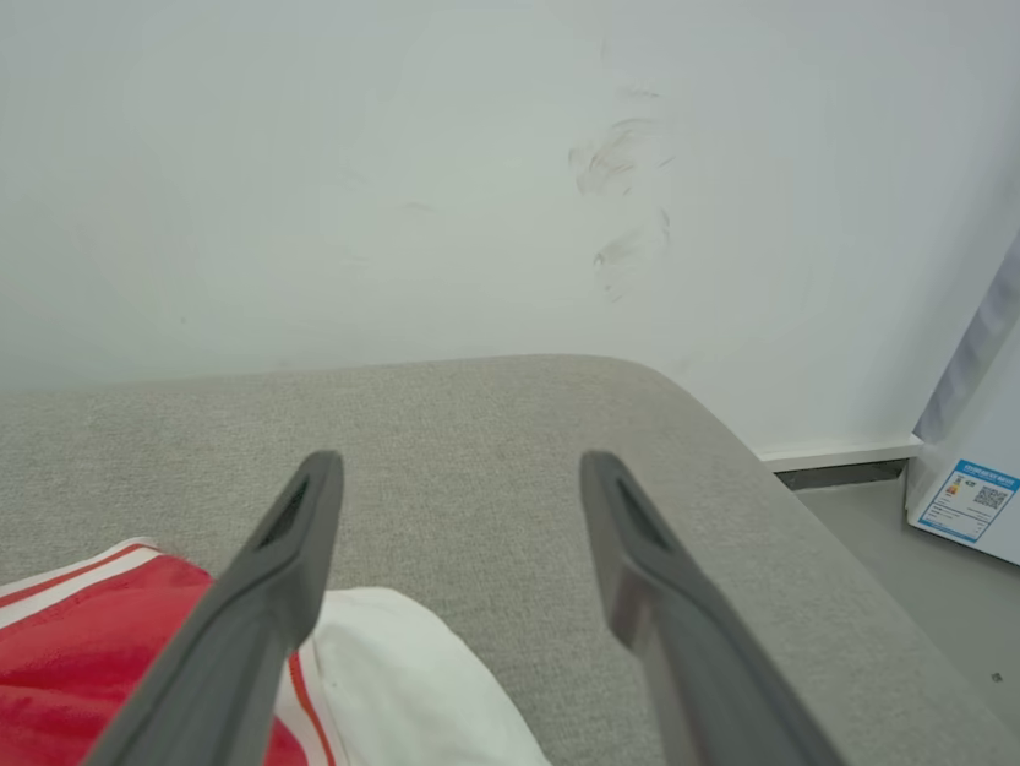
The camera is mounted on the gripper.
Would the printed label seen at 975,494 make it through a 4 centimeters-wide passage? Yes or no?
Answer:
No
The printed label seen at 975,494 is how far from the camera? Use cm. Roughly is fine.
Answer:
73 centimeters
